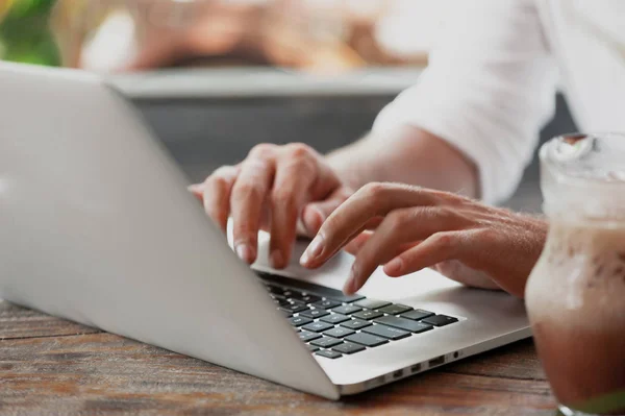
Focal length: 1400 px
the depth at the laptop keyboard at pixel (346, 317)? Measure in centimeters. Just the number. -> 93.9
